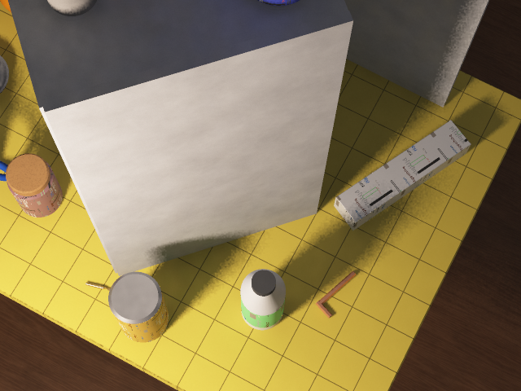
Estimate how far from the lens point <150, 204> is. Tell me briefly.
=> 1.20 m from the camera.
In terms of distance from the camera, does the can seen at <138, 306> exceed point <178, 78>?
=> yes
From where this photo was taken, how far away is the bottle seen at <262, 299>? Tell me briefly.
=> Estimated at 1.28 m.
how far away is the jar seen at <33, 185> from the camera in this shot
Tell me briefly.
=> Maybe 1.35 m.
how far away is the hex key seen at <332, 292> from the camera in this shot
Tell me briefly.
=> That's 1.40 m.
Any idea how far the jar seen at <33, 185> is from the can seen at <138, 306>? Tell me briefly.
=> Somewhere around 0.22 m.
What is the distance between the camera and point <471, 72>? Tell me briefly.
=> That's 2.36 m.
